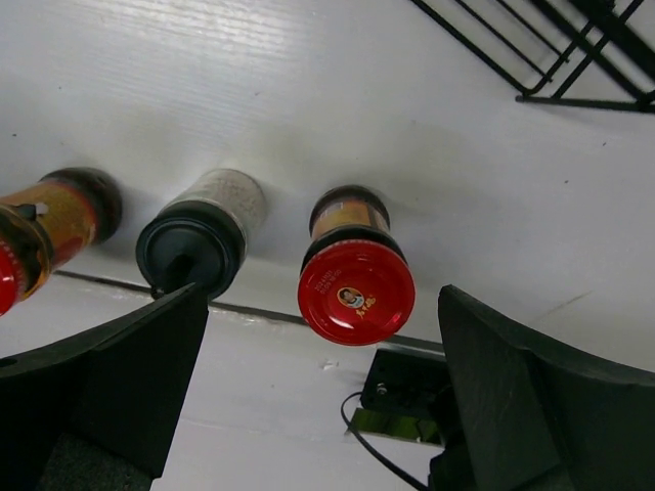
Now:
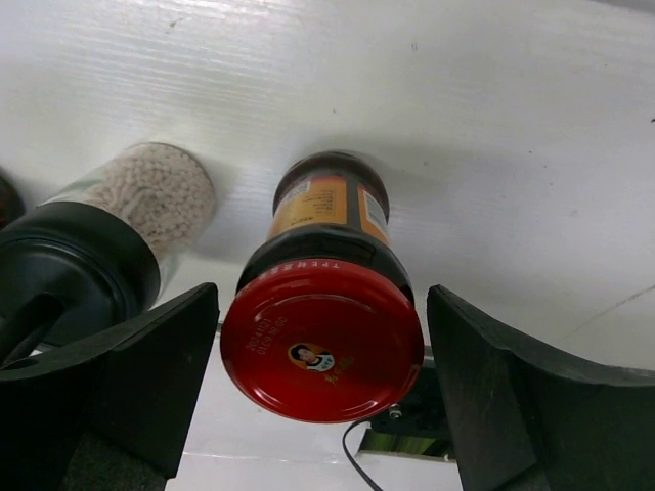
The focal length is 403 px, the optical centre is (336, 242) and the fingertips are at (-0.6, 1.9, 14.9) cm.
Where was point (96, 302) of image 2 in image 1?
[213, 263]
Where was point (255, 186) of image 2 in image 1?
[296, 206]
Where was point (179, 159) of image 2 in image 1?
[247, 181]
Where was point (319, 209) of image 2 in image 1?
[353, 217]
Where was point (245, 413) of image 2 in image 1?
[258, 388]
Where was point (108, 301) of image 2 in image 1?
[219, 264]
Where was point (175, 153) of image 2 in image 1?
[244, 178]
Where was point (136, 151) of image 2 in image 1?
[219, 174]
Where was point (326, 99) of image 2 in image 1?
[352, 150]
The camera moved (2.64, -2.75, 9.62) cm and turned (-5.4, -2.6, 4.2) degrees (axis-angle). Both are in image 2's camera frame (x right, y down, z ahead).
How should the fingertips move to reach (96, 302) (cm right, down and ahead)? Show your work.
Same point in image 1: (213, 263)
Lens distortion: small
With the camera's turn undone = (213, 263) rotated by (5.4, 2.6, -4.2) degrees = (233, 233)
Parallax in x = 233 - 96 = 137 px
Pixels from centre = 233 - 336 = -103 px
Depth = (focal length * move right - pixels from centre * move ahead) / parallax = (403 * 2.64 - (-103) * 9.62) / 137 = (1063.92 - (-990.86)) / 137 = 2054.78 / 137 = 15.0 cm
Right of the camera = (x - centre x) * depth / focal length = (96 - 336) * 15.0 / 403 = -8.9 cm
Down from the camera = (y - centre y) * depth / focal length = (302 - 242) * 15.0 / 403 = 2.2 cm
Offset = (right, down, depth) - fingertips = (-8.9, 2.2, 15.0) - (-0.6, 1.9, 14.9) = (-8.3, 0.3, 0.1) cm
Between the fingers? no
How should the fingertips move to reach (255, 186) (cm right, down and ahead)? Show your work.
Same point in image 1: (296, 206)
Lens distortion: small
With the camera's turn undone = (296, 206) rotated by (5.4, 2.6, -4.2) degrees = (310, 170)
Parallax in x = 310 - 255 = 55 px
Pixels from centre = 310 - 336 = -26 px
Depth = (focal length * move right - pixels from centre * move ahead) / parallax = (403 * 2.64 - (-26) * 9.62) / 55 = (1063.92 - (-250.12)) / 55 = 1314.04 / 55 = 23.9 cm
Right of the camera = (x - centre x) * depth / focal length = (255 - 336) * 23.9 / 403 = -4.8 cm
Down from the camera = (y - centre y) * depth / focal length = (186 - 242) * 23.9 / 403 = -3.3 cm
Offset = (right, down, depth) - fingertips = (-4.8, -3.3, 23.9) - (-0.6, 1.9, 14.9) = (-4.2, -5.2, 9.0) cm
Between the fingers? no
